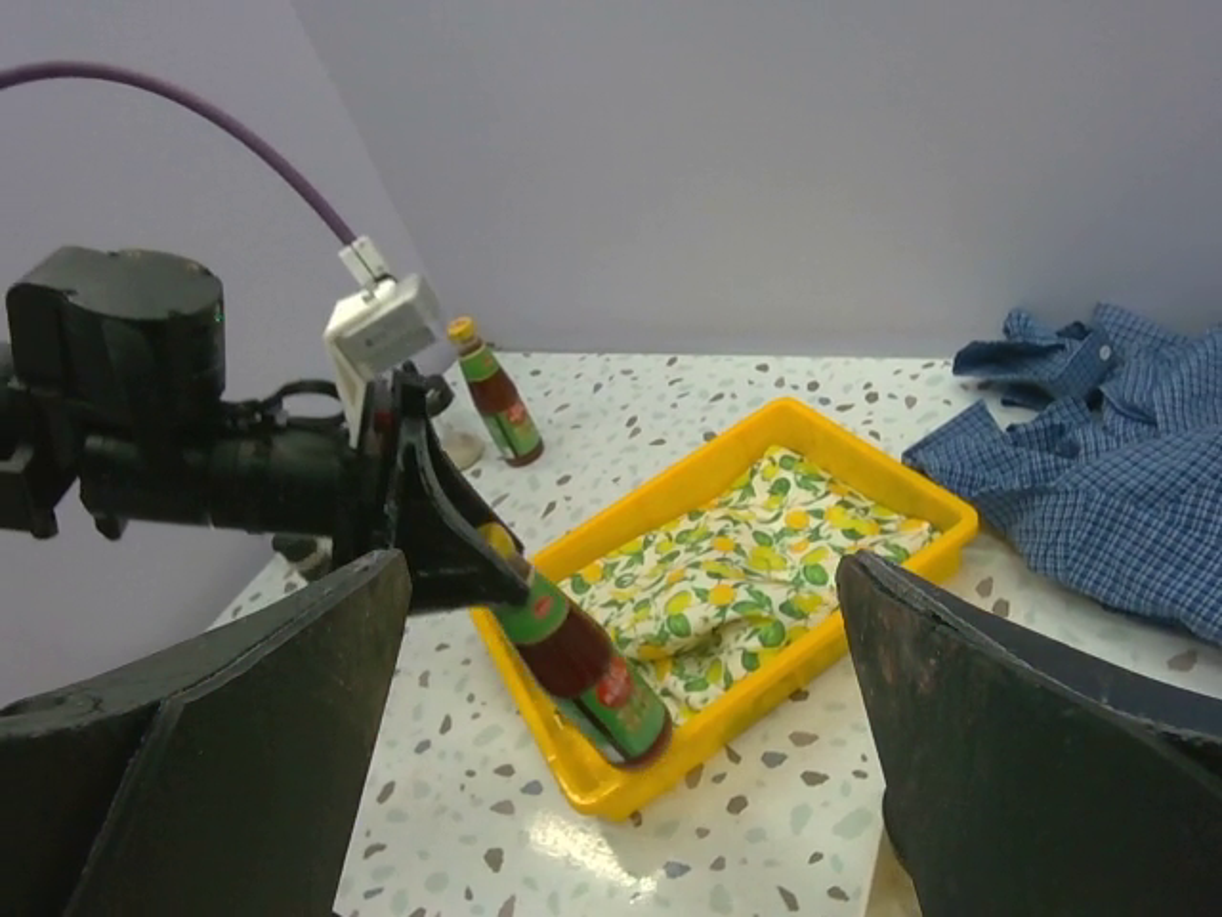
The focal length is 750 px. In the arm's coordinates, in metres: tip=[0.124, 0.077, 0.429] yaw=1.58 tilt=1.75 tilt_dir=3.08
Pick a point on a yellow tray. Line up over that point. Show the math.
Yellow tray: pixel (604, 791)
Where the gripper would land: below the image
Offset right in the image ≈ -0.136 m
Offset up in the image ≈ 0.146 m
Image right, in the arm's axes = (cos(yaw), sin(yaw)) = (cos(1.58), sin(1.58)) = (-0.009, 1.000)
Image up, in the arm's axes = (-sin(yaw), cos(yaw)) = (-1.000, -0.009)
Move = offset right × image right + offset up × image up = -0.136 × (-0.009, 1.000) + 0.146 × (-1.000, -0.009) = (-0.145, -0.137) m
Goal = tip + move = (0.124, 0.077) + (-0.145, -0.137) = (-0.021, -0.060) m
Length of the move = √((-0.145)² + (-0.137)²) = 0.199 m
Lined up to begin with (within 0.02 m)? 0.199 ≥ 0.02, so no
